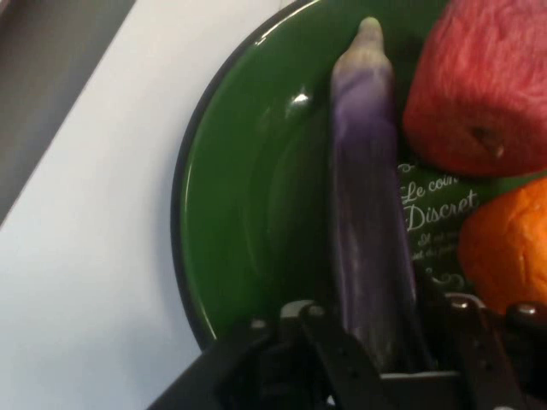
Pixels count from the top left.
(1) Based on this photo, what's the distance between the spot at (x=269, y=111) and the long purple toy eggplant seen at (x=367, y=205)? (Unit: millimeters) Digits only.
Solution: 73
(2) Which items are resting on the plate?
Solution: an eggplant, a red fruit and an orange fruit
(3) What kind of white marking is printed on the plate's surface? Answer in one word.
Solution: text
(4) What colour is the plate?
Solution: dark green with a black rim
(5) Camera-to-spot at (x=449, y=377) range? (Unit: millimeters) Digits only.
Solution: 109
